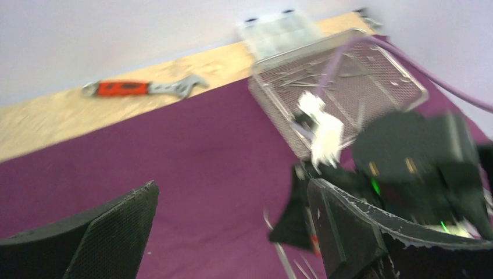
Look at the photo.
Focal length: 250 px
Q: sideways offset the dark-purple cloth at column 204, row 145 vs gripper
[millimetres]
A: 83 to the left
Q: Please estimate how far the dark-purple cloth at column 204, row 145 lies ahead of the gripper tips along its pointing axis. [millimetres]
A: 244
